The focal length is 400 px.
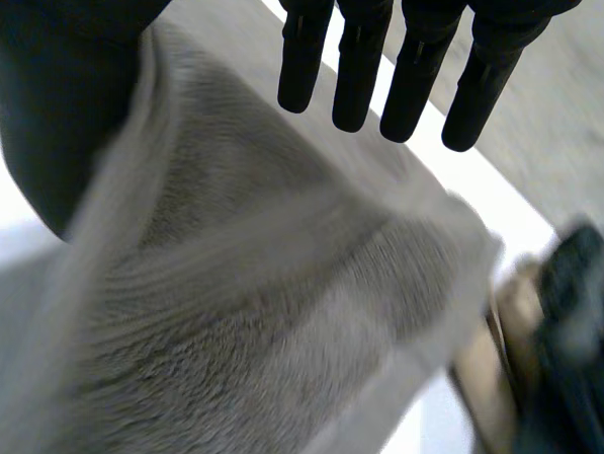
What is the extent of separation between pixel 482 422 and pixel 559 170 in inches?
18.03

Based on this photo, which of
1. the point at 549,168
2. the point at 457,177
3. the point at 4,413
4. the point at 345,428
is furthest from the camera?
the point at 549,168

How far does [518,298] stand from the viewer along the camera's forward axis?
0.662 ft

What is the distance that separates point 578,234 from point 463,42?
14.09 inches

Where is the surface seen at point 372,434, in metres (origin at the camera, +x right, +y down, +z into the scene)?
(0.026, 0.077, 0.149)

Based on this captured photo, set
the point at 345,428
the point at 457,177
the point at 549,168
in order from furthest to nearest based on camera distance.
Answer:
the point at 549,168
the point at 457,177
the point at 345,428

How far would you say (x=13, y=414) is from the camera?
9.6cm

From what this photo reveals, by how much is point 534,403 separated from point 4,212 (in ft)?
0.681

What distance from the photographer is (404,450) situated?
0.157 metres

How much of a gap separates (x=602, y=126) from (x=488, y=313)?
0.420 meters

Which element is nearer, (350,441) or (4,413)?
(4,413)

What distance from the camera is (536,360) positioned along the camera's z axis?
0.572 feet

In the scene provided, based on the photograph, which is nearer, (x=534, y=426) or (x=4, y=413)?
(x=4, y=413)

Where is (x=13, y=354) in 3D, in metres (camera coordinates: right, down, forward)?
(-0.077, 0.034, 0.104)

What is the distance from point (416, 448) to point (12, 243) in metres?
0.164

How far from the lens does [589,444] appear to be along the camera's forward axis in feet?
0.459

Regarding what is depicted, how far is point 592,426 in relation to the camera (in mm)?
138

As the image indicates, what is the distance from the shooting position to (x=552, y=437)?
5.90 inches

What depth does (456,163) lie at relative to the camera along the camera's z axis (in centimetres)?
45.1

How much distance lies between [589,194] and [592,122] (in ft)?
0.300

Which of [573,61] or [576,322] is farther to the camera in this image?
[573,61]

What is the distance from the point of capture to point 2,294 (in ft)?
0.361

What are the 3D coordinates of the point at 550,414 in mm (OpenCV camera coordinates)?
(97, 73, 156)
